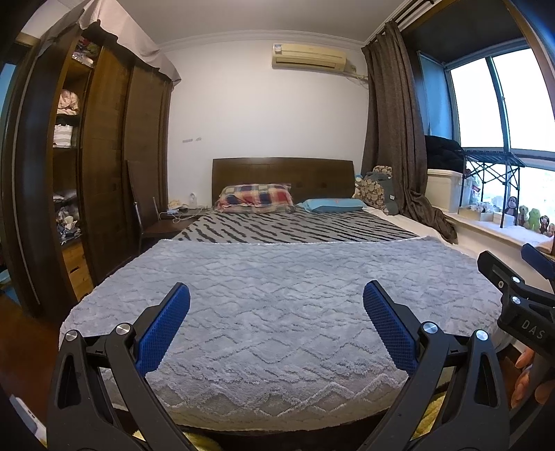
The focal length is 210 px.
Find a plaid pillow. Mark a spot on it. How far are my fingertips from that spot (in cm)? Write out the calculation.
Where the fingertips would meet: pixel (277, 279), depth ≈ 13.1 cm
Plaid pillow: pixel (253, 198), depth ≈ 178.1 cm
Ahead = object depth − fingertip depth = 178.1 − 13.1 = 165.0 cm
Right of the fingertips ≈ -20.8 cm
Down from the fingertips ≈ -24.9 cm
Straight-line distance = √(ahead² + right² + down²) = √(165.0² + (-20.8)² + (-24.9)²) = 168.2 cm
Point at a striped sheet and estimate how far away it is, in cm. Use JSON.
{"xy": [299, 226], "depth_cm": 135.2}
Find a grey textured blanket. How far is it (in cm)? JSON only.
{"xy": [276, 345], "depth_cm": 36.6}
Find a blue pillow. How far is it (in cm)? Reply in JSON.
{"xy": [313, 205], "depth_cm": 181.3}
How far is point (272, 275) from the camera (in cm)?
67.6
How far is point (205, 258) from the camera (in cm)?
77.8
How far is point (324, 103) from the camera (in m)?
2.034
